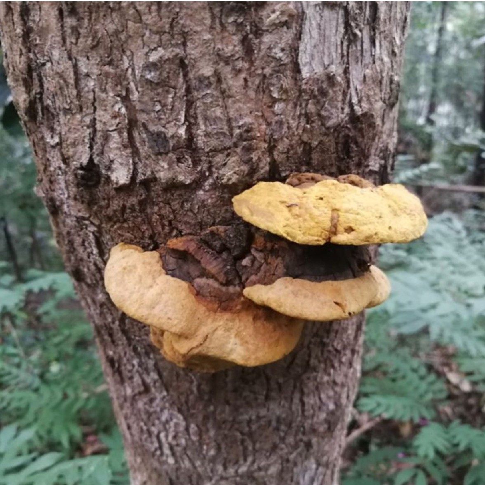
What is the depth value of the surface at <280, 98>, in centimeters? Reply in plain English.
The estimated depth of the surface at <280, 98> from the camera is 45.1 centimeters.
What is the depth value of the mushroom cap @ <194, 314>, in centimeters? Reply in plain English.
The estimated depth of the mushroom cap @ <194, 314> from the camera is 44.9 centimeters.
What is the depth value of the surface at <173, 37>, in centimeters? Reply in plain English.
The estimated depth of the surface at <173, 37> from the camera is 42.5 centimeters.
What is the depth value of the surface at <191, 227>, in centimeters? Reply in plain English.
The estimated depth of the surface at <191, 227> from the camera is 47.8 centimeters.
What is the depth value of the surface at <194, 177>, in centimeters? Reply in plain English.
The estimated depth of the surface at <194, 177> from the camera is 46.2 centimeters.
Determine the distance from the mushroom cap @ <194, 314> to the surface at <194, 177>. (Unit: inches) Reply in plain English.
In the real scene, the mushroom cap @ <194, 314> and the surface at <194, 177> are separated by 3.6 inches, point to point.
